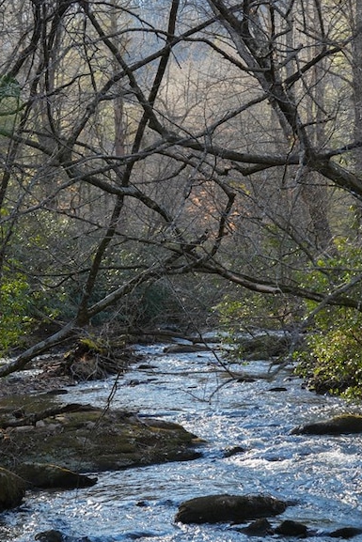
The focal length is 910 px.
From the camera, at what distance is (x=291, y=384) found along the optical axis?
50.7ft

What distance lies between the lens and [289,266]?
5750mm

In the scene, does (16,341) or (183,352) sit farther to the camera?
(183,352)

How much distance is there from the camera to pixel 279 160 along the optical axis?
6.39 meters

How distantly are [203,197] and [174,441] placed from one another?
425 centimetres

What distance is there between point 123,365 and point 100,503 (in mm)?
2358

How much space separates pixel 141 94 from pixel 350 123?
469 centimetres

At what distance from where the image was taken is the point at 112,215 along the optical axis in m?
6.65

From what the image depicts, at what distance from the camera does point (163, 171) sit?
7.70 metres

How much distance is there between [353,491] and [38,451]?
3.56m

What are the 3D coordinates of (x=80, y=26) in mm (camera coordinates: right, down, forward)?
(-782, -1896, 7185)

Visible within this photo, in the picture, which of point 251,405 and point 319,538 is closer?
point 319,538

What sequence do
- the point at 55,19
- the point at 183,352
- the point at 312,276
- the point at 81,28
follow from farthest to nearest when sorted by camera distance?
the point at 183,352 → the point at 312,276 → the point at 81,28 → the point at 55,19

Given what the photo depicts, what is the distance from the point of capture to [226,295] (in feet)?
25.7

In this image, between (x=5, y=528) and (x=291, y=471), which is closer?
(x=5, y=528)

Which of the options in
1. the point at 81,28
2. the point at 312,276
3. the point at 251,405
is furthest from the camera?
the point at 251,405

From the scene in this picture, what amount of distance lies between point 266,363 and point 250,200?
9.68 m

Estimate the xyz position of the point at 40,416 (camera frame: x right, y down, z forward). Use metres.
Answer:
(-1.47, 1.53, 9.50)

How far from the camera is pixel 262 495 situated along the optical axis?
8652mm

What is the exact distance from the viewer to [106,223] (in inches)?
275

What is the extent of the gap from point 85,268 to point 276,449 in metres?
5.02

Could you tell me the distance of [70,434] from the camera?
35.4 feet

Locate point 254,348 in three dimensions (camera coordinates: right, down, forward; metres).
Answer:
(0.75, 0.80, 9.35)
